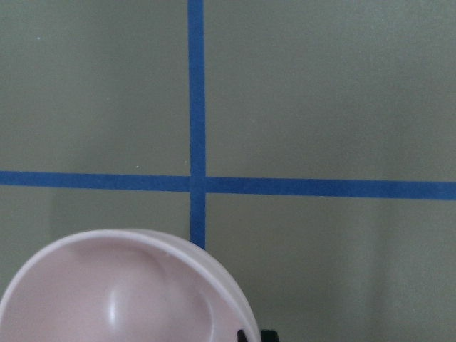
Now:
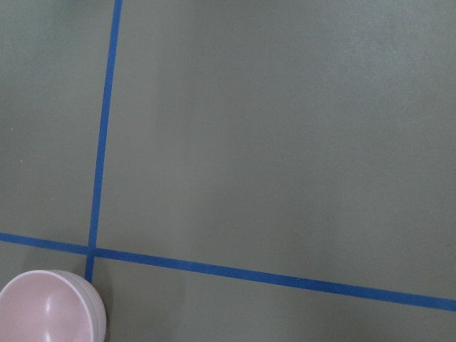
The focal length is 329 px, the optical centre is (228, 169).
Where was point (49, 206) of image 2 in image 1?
[104, 115]
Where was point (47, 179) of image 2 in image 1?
[93, 66]
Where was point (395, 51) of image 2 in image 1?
out of view
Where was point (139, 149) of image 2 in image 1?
out of view
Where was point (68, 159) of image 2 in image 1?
[129, 23]
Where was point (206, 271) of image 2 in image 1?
[440, 195]
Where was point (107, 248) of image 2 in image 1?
[228, 176]
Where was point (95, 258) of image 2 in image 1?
[207, 196]
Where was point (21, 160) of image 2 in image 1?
[36, 38]
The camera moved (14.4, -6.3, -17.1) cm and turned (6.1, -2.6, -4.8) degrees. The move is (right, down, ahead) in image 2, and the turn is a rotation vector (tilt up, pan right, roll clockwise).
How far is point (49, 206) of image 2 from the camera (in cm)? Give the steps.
Match in image 1: (104, 115)
Lens distortion: small
Without the rotation = (104, 115) rotated by (-6.1, 2.6, 4.8) degrees = (126, 142)
Disparity in x = 126 − 49 = 77 px
Pixels from centre = 126 − 228 = -102 px
Depth = (focal length × move right − pixels from centre × move ahead) / disparity = (329 × 14.4 − (-102) × (-17.1)) / 77 = (4737.6 − 1744.2) / 77 = 2993.4 / 77 = 38.9 cm
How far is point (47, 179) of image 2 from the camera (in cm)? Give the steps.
Match in image 1: (93, 66)
Lens distortion: small
Without the rotation = (93, 66) rotated by (-6.1, 2.6, 4.8) degrees = (121, 95)
Disparity in y = 95 − 179 = -84 px
Pixels from centre = 95 − 169 = -74 px
Depth = (focal length × move down − pixels from centre × move ahead) / disparity = (329 × (-6.3) − (-74) × (-17.1)) / (-84) = (-2072.7 − 1265.4) / (-84) = -3338.1 / (-84) = 39.7 cm
